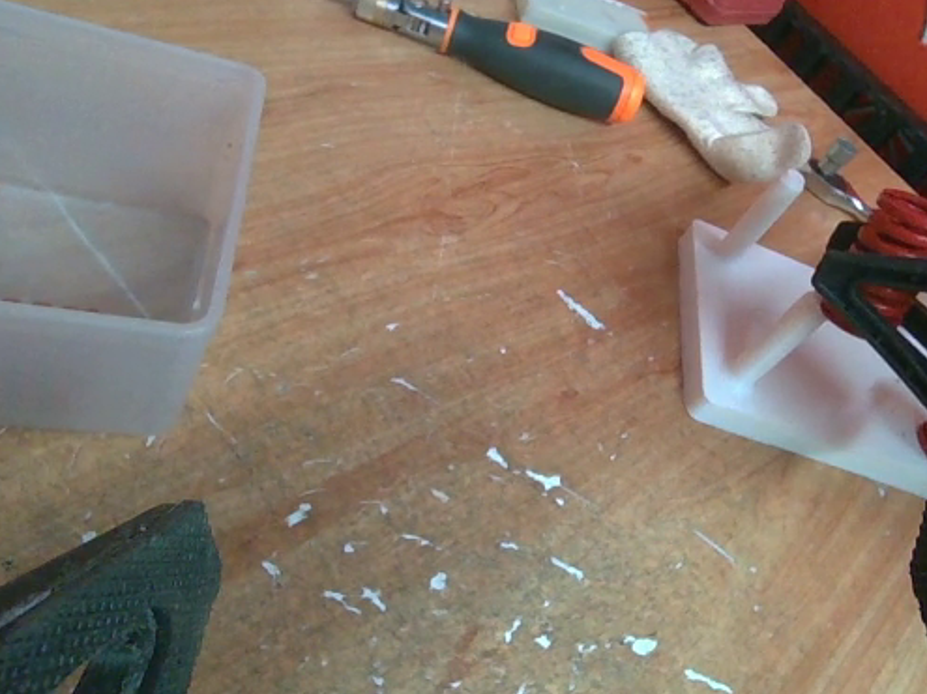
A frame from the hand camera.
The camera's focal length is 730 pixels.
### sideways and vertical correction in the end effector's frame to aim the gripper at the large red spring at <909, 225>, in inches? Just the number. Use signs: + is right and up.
[4.8, -0.9]

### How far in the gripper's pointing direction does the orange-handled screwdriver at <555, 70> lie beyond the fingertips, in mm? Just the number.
347

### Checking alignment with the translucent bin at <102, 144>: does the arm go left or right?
left

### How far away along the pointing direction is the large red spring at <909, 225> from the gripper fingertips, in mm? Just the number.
172

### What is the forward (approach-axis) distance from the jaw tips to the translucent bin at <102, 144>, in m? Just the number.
0.171

